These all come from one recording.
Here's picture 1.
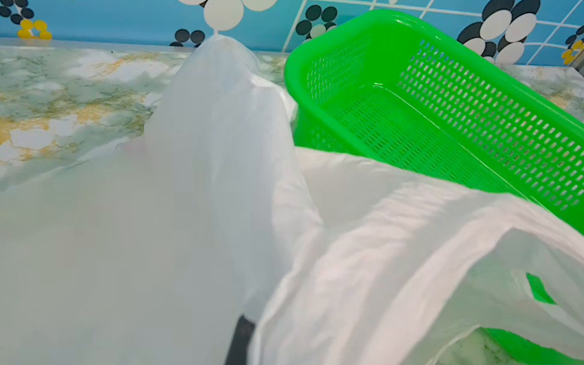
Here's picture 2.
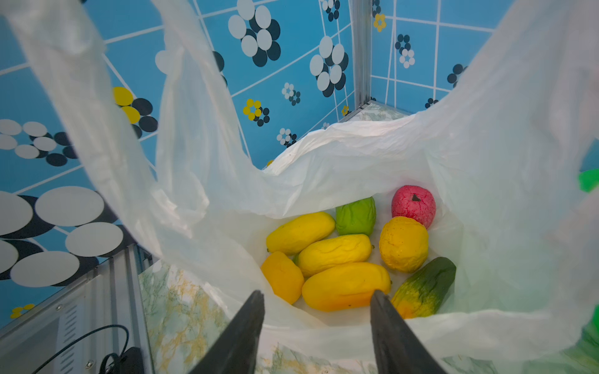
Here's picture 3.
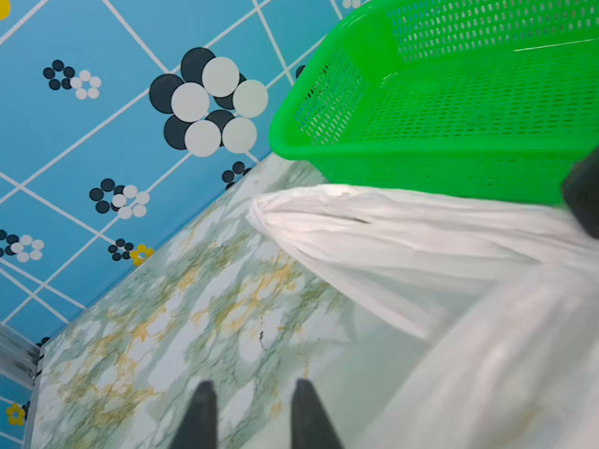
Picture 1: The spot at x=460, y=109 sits 0.533 m from the camera.
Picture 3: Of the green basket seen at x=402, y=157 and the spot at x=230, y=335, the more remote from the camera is the spot at x=230, y=335.
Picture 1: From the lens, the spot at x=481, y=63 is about 0.497 m away.
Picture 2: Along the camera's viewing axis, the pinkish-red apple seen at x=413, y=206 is 0.332 m out.
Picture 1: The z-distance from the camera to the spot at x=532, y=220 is 0.122 m.
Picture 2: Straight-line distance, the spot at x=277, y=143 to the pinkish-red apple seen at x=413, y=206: 0.389 m.
